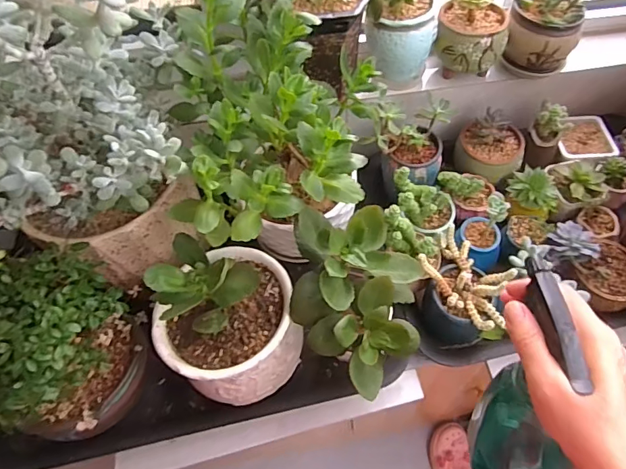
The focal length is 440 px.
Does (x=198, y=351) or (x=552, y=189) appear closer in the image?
(x=198, y=351)

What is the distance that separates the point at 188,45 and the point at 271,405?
45.3cm

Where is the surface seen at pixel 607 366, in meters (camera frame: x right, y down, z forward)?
(0.187, 0.083, 0.269)

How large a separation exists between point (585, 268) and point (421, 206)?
0.848 ft

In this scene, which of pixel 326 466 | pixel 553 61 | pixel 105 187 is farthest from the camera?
pixel 326 466

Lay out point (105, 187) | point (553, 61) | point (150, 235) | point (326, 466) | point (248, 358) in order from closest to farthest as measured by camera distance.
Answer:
point (105, 187)
point (248, 358)
point (150, 235)
point (553, 61)
point (326, 466)

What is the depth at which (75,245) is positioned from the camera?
0.486 m

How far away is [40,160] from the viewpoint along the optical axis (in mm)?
391

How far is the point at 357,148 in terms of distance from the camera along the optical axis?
2.361 ft

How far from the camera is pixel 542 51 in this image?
60.8 cm

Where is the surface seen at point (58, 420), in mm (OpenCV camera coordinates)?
(-268, 195, 543)

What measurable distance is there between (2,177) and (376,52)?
0.487 metres

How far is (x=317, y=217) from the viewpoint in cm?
52.6

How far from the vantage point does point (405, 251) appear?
59.5cm

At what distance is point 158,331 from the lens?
1.711 ft

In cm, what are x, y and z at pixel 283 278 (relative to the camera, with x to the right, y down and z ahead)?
(-3.1, 4.9, 54.4)

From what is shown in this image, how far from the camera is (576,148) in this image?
723 millimetres

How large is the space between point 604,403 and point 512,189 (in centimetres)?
47.5

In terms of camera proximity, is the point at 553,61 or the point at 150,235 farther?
the point at 553,61

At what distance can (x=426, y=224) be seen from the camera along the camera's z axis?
65.8cm

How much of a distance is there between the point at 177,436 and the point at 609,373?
0.528 meters

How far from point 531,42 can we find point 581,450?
1.859 feet

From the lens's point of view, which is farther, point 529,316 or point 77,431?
point 77,431
